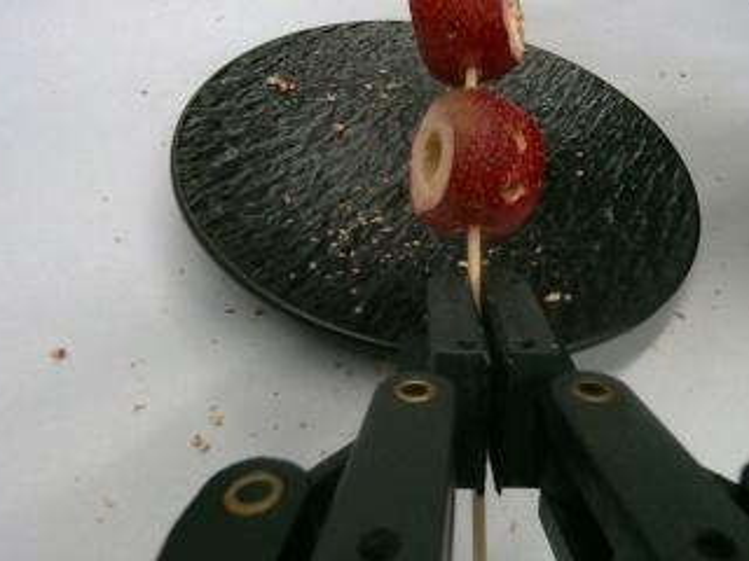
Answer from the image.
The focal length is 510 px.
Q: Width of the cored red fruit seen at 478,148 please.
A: around 2.6 centimeters
